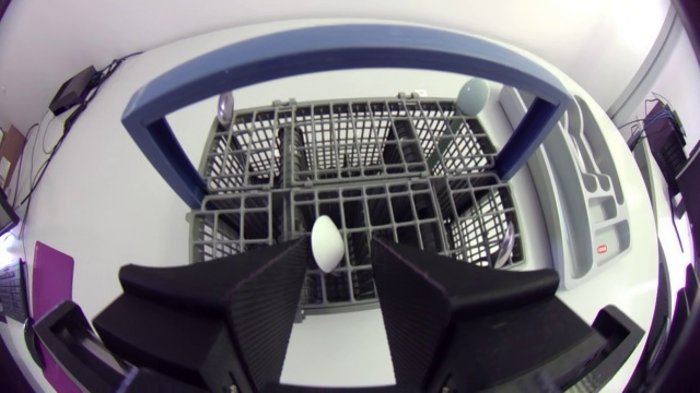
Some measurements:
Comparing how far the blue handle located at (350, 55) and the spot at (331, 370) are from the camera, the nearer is the blue handle located at (350, 55).
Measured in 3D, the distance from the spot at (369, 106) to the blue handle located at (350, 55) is 12 centimetres.
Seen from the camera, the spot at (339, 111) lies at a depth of 18 centimetres.
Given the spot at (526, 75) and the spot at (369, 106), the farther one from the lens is the spot at (369, 106).
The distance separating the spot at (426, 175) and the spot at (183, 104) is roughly 14 centimetres.
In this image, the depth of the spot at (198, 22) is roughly 45 centimetres.
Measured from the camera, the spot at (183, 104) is 7 centimetres away.
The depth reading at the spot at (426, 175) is 15 centimetres.
